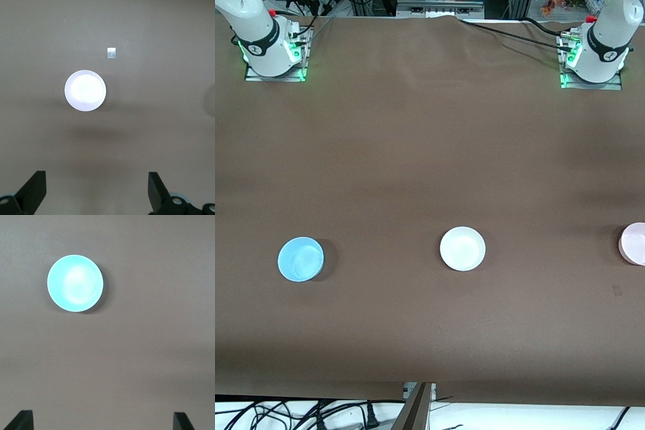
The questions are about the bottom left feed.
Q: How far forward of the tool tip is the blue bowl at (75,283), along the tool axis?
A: 39.5 cm
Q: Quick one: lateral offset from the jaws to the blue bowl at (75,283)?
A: left by 8.9 cm
